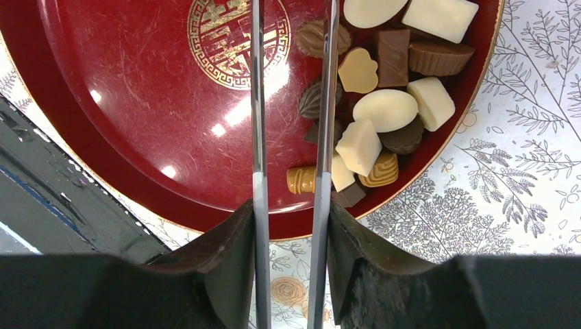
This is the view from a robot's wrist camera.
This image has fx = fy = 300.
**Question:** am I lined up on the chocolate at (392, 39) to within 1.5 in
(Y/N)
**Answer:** N.

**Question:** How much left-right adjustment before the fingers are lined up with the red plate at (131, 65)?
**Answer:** Left by 12 cm.

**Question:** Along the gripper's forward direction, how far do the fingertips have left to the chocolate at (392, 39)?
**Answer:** 9 cm.

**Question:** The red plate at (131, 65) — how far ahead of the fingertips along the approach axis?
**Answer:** 11 cm.

